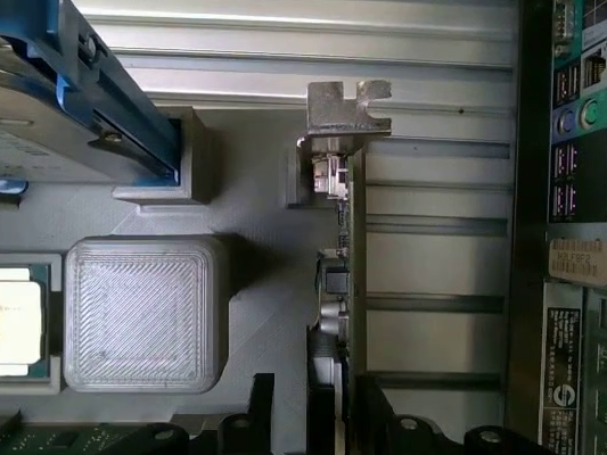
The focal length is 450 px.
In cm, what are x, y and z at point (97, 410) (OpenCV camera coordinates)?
(-9.8, 8.7, 21.0)

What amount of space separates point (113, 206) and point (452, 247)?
0.169 metres

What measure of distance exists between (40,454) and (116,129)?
15.3 centimetres

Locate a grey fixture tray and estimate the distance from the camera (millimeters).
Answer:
(262, 168), 218 millimeters

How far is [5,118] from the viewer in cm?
10.2

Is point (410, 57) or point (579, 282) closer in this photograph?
point (579, 282)

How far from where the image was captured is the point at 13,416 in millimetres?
202

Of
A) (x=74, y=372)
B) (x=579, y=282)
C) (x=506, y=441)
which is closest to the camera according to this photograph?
(x=74, y=372)

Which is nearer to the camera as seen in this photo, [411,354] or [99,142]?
[99,142]

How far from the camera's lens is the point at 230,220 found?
21.6cm

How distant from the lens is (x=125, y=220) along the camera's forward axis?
8.38 inches

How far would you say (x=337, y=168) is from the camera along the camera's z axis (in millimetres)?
141

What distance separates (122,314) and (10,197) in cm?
17.0

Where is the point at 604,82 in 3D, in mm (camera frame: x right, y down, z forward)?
(120, -58, 181)

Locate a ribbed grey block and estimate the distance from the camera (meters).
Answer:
(141, 309), 0.077 meters

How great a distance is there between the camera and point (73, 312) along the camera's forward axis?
0.252 ft

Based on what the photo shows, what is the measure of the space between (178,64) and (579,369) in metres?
0.242

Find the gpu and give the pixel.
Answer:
[351,271]

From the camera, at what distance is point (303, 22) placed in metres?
0.228

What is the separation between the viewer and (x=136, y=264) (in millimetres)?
77
